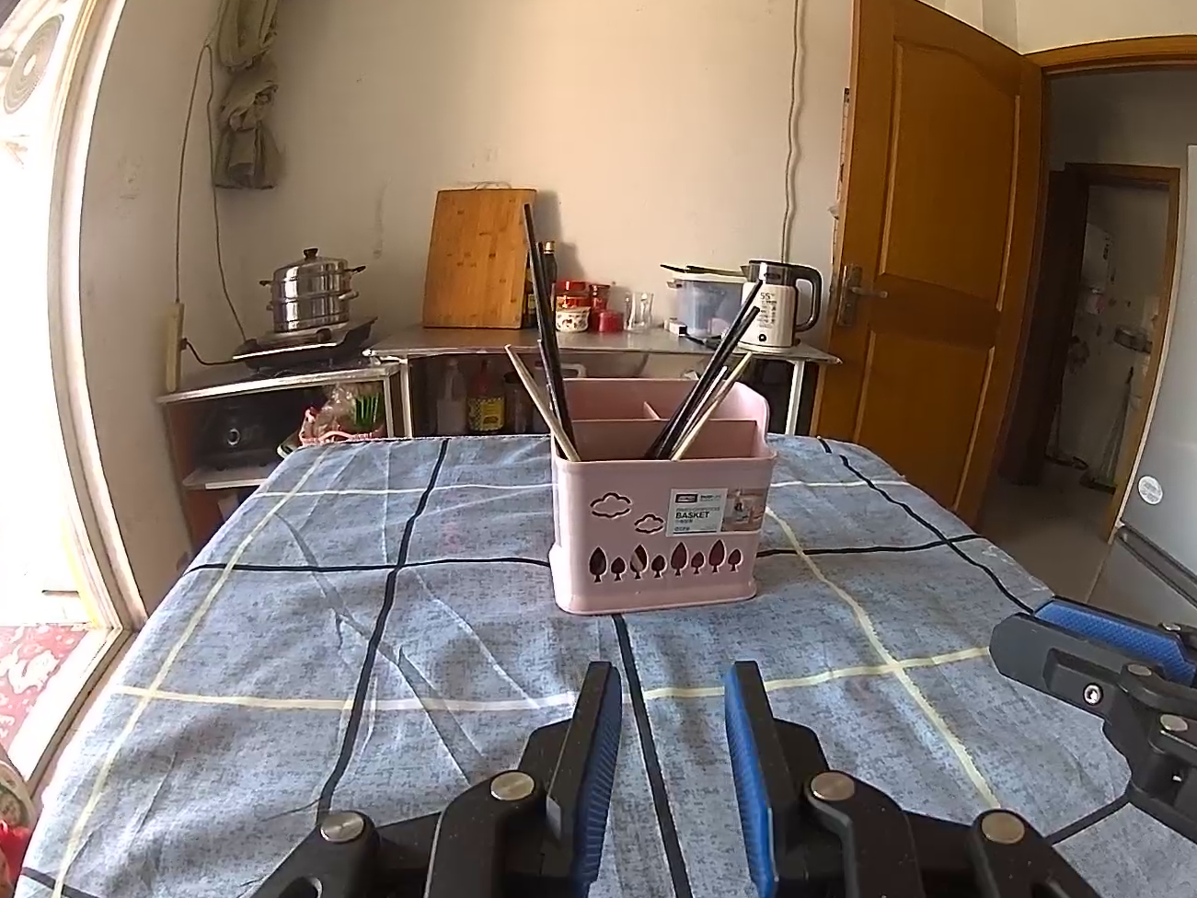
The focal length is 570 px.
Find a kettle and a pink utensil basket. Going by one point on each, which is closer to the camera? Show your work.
Kettle: pixel (774, 329), depth ≈ 136.1 cm
Pink utensil basket: pixel (646, 533), depth ≈ 37.1 cm
Comparison: 37.1 < 136.1
Closer to the camera: pink utensil basket
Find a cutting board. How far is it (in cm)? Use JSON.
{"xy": [477, 238], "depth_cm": 143.5}
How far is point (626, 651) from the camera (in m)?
0.345
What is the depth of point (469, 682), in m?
0.304
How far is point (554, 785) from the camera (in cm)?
8.1
